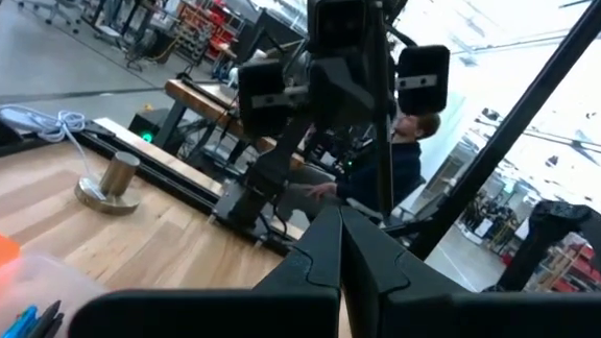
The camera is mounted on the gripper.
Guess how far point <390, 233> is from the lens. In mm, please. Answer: 709mm
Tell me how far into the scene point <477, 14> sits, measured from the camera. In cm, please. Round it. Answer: 390cm
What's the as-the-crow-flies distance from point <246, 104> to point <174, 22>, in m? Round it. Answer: 5.35m
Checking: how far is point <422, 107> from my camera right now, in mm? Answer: 320mm
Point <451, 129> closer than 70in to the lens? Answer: No
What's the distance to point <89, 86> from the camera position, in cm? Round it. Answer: 345cm
